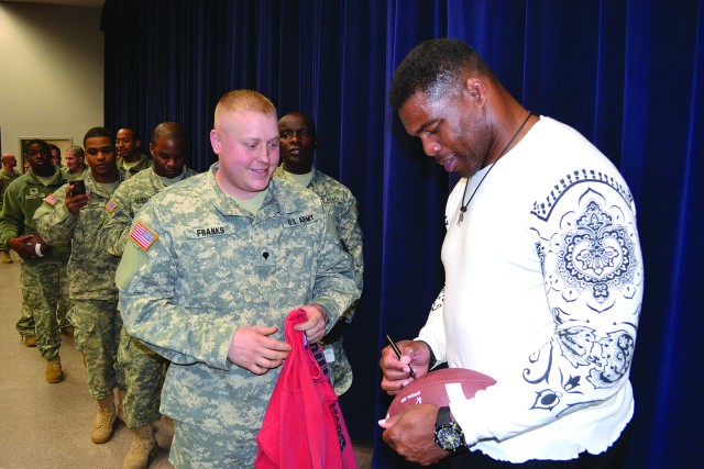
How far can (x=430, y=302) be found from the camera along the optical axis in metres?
2.78

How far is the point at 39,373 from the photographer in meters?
4.61

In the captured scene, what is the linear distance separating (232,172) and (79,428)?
2.62 meters

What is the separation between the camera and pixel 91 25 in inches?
476

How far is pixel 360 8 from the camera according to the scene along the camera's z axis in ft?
10.4

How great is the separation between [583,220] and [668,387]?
797mm

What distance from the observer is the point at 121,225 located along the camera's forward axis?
339 centimetres

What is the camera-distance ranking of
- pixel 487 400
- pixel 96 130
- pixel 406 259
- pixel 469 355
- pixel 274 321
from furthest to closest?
pixel 96 130
pixel 406 259
pixel 274 321
pixel 469 355
pixel 487 400

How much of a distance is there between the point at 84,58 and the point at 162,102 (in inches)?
215

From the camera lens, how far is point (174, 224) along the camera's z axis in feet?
5.92

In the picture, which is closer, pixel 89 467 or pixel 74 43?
pixel 89 467

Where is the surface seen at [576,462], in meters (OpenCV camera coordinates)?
(0.48, 0.49, 1.26)

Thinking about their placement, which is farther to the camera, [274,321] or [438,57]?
[274,321]

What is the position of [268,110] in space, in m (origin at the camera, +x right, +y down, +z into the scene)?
(-0.26, -0.40, 1.88)

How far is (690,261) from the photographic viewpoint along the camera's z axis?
5.14 ft

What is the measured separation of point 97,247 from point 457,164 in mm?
2966

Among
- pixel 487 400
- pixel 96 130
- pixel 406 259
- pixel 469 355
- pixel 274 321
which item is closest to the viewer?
pixel 487 400

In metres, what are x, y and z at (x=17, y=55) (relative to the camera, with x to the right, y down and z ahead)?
(-6.53, -3.49, 11.46)

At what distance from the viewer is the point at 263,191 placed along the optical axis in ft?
6.54

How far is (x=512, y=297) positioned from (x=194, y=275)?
39.2 inches

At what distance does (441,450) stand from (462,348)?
1.00ft

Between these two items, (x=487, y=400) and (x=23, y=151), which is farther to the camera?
(x=23, y=151)

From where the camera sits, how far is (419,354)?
1.59 m
